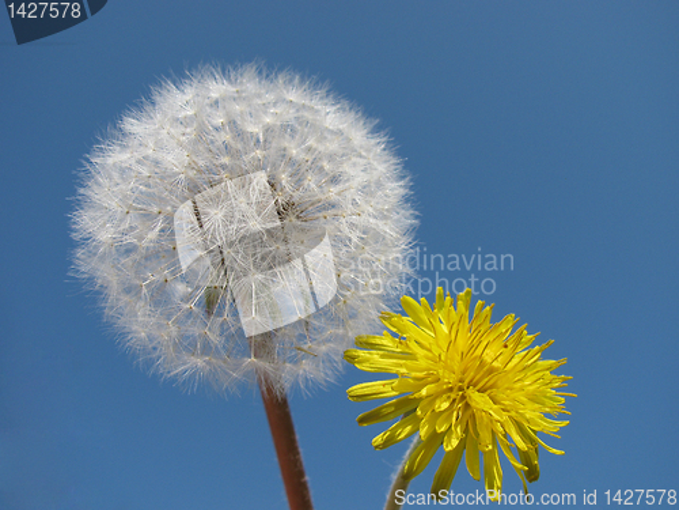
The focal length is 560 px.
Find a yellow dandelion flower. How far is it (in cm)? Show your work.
Location: (459, 389)
Edge pixels: (359, 337), (562, 452)
Size in the image = sqrt((562 - 359)**2 + (452 - 337)**2) = 233 px
True size ~ 3.7 cm
Depth = focal length * true size / size in the image = 560 * 3.7 / 233 = 8.9 cm
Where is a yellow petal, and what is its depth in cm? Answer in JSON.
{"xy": [389, 411], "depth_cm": 8.9}
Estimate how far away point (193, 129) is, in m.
0.121
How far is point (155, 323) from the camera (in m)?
0.114
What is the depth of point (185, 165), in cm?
11.6
